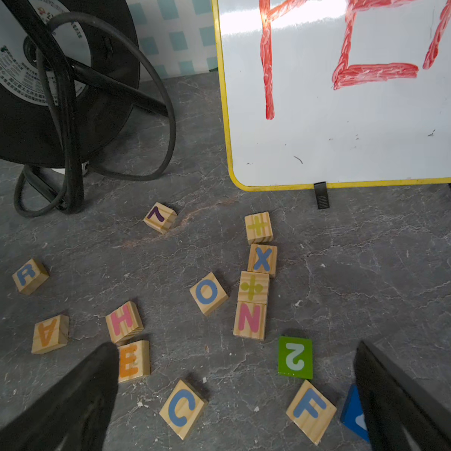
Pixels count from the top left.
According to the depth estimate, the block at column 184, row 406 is 22 centimeters from the camera.
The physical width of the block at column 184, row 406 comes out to 3 centimeters.
